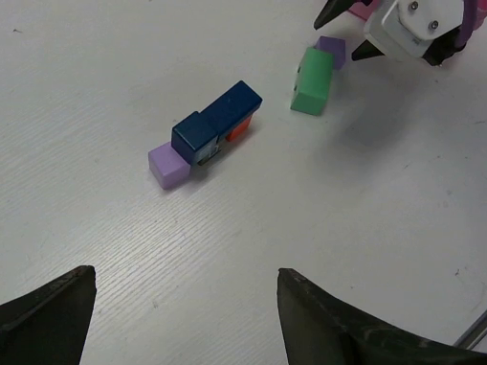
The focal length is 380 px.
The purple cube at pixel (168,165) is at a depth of 34.2 centimeters.
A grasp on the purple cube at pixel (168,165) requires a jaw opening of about 3.4 centimeters.
